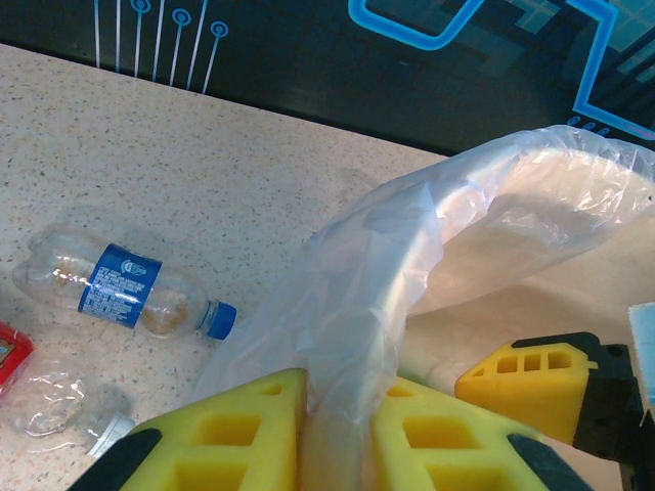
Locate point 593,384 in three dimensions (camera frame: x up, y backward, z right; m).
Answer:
(-0.061, -0.172, 0.116)

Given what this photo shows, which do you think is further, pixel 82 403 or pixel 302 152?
pixel 302 152

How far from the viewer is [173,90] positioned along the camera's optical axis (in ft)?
1.47

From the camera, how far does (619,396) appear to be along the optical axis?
0.17 meters

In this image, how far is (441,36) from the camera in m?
0.44

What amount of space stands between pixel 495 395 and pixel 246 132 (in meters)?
0.39

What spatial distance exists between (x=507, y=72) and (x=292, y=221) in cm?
32.9

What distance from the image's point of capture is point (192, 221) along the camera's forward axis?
394mm

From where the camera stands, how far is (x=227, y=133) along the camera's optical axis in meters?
0.46

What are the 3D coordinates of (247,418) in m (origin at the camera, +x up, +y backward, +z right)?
(-0.030, -0.069, -0.014)

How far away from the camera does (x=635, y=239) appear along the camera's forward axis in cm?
19.0

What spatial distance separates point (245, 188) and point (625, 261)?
345 millimetres

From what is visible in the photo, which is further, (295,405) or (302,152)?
(302,152)

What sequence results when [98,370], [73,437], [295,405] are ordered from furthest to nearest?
[98,370]
[73,437]
[295,405]

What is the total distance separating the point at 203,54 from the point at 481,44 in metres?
0.31

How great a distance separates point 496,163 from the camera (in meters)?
0.12

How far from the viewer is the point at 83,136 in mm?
380

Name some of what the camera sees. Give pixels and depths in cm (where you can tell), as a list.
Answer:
- liner (380, 277): 8.9 cm
- crushed clear bottle (61, 404)
